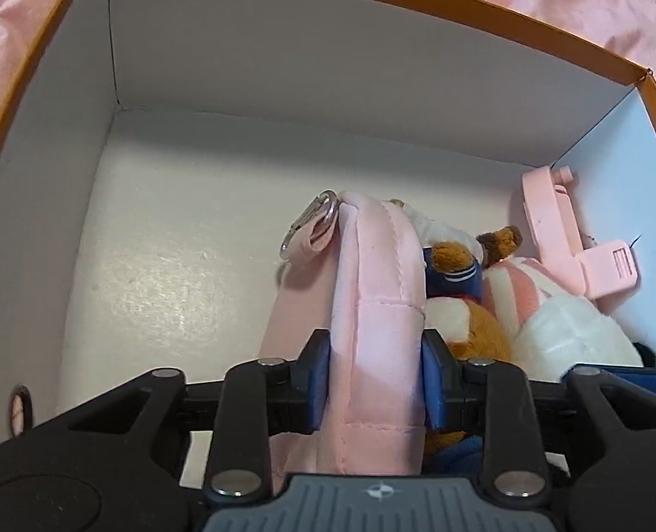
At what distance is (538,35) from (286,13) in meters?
0.126

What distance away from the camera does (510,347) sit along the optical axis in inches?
7.80

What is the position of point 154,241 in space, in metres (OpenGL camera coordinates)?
(-0.086, 0.011, -0.228)

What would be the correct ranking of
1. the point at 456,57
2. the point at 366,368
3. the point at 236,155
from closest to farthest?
the point at 366,368 < the point at 456,57 < the point at 236,155

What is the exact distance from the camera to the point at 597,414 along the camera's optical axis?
72mm

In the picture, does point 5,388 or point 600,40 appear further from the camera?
point 600,40

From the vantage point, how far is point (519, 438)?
70mm

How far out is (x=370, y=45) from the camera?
0.219 meters

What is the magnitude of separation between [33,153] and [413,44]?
0.586 feet

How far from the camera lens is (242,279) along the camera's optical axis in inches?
9.20

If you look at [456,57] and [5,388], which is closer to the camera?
[5,388]

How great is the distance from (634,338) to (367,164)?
0.613ft

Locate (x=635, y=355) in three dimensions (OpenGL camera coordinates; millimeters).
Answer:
(148, -47, -198)

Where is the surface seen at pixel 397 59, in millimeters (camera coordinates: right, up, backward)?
(34, 105, -228)

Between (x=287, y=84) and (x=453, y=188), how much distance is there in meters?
0.120

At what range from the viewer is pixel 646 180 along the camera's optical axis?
0.226m

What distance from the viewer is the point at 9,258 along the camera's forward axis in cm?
13.5

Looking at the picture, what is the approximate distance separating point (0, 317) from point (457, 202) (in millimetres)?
249

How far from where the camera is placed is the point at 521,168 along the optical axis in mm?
311

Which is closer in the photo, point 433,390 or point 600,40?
point 433,390

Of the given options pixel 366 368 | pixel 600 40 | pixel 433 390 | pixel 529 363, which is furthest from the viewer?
pixel 600 40

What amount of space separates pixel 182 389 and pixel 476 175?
0.253m

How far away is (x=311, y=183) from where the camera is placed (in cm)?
26.6
